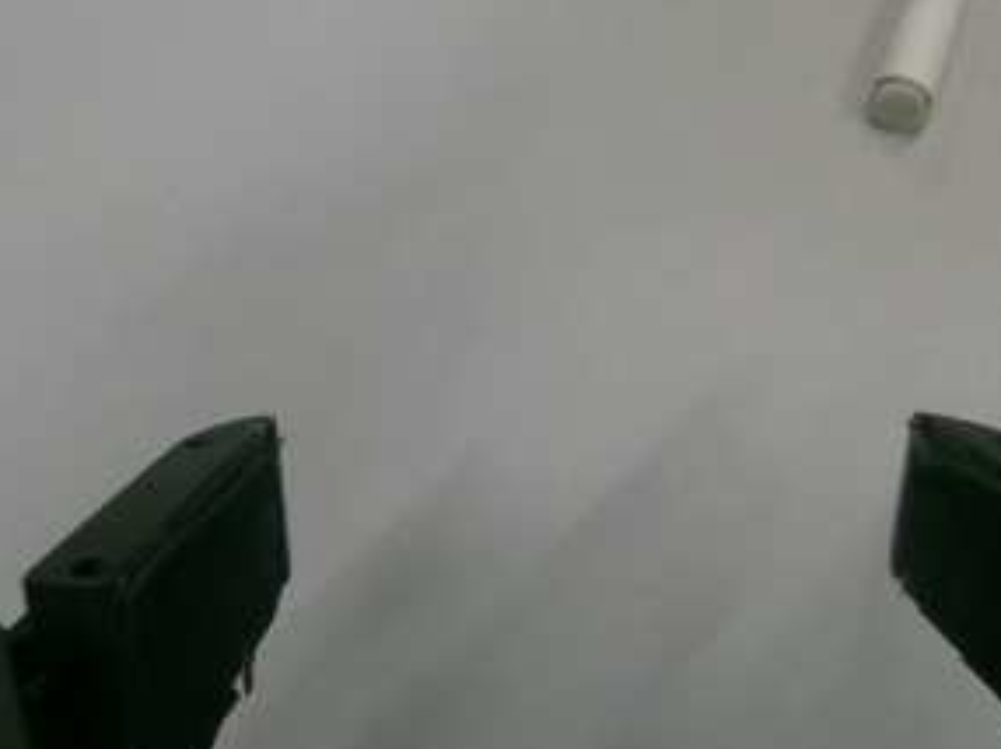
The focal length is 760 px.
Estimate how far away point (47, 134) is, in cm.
16.9
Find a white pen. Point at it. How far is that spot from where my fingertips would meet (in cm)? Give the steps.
Where the fingertips would meet: at (572, 460), depth ~ 11.4 cm
White pen: at (911, 71), depth ~ 16.2 cm
Forward = object depth - fingertip depth = 16.2 - 11.4 = 4.8 cm
Right of the fingertips ~ 7.7 cm
Down from the fingertips ~ -8.0 cm
Total distance = sqrt(forward**2 + right**2 + down**2) = sqrt(4.8**2 + 7.7**2 + (-8.0)**2) = 12.1 cm
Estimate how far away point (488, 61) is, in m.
0.174
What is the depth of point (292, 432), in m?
0.139
